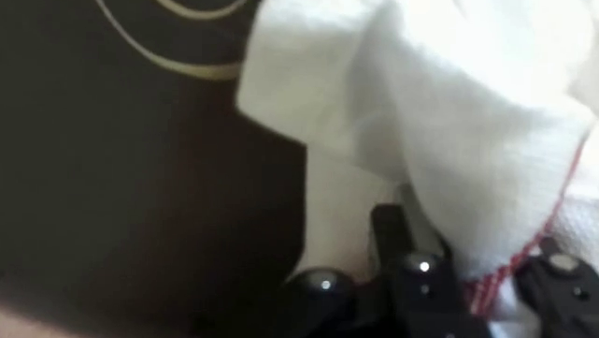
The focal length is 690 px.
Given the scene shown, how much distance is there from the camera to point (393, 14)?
132 millimetres

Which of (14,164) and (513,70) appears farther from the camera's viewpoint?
(14,164)

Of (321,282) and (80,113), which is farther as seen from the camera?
(80,113)

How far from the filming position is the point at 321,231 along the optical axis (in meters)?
0.173

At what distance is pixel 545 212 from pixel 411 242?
0.028m

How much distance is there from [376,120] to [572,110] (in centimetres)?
4.0

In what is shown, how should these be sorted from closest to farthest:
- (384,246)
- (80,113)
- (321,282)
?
(321,282)
(384,246)
(80,113)

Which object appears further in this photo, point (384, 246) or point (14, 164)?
point (14, 164)

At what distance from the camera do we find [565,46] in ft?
0.439

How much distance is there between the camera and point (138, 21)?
169 mm

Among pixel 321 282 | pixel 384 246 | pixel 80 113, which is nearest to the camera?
pixel 321 282

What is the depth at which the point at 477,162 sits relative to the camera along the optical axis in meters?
0.131

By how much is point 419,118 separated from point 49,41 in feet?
0.314

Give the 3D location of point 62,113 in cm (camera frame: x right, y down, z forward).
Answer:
(-6.1, -1.4, 18.0)

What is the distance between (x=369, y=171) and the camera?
0.156 m

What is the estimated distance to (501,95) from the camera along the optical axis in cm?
12.5

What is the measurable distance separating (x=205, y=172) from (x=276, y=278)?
0.037 m

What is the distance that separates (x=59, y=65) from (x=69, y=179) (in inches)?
1.25

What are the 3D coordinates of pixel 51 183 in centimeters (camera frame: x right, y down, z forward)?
(-6.7, 0.4, 18.8)

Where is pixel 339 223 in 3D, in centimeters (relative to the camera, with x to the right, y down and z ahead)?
(1.0, 1.3, 17.0)

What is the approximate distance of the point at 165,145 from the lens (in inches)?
7.18

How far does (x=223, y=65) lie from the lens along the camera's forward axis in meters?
0.173

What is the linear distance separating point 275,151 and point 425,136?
0.056 metres
